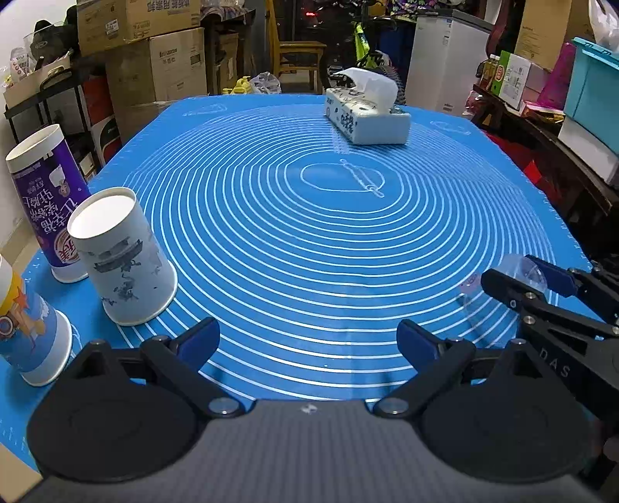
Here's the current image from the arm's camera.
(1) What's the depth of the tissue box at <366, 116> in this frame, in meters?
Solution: 0.344 meters.
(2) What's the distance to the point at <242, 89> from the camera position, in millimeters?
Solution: 1436 millimeters.
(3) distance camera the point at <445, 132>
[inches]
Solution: 18.1 inches.
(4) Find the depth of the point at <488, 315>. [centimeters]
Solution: 19.3 centimeters.
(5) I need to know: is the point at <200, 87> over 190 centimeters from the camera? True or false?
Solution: False.
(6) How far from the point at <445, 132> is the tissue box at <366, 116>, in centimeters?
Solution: 21.5 centimeters.
